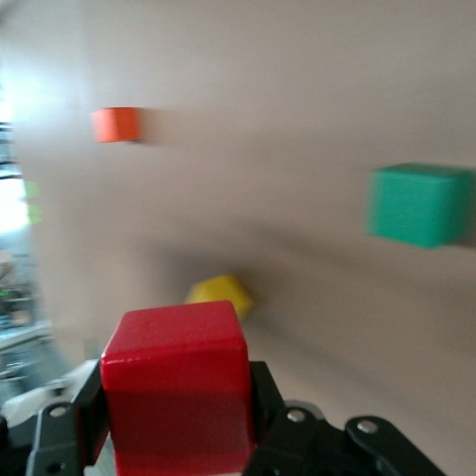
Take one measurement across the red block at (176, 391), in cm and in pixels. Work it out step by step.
Actual size ≈ 5.0 cm
Edges: (107, 400), (250, 383)
Apparent size = sqrt((250 - 107)^2 + (400 - 383)^2) = 144 px
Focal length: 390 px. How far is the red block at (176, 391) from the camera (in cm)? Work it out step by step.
Distance from the camera = focal length * actual size / apparent size = 390 * 5.0 / 144 = 13.5 cm
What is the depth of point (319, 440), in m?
0.11
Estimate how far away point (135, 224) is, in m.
0.69
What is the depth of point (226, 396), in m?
0.13
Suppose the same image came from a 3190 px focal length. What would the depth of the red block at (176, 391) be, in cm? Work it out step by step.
Distance from the camera = focal length * actual size / apparent size = 3190 * 5.0 / 144 = 110.8 cm
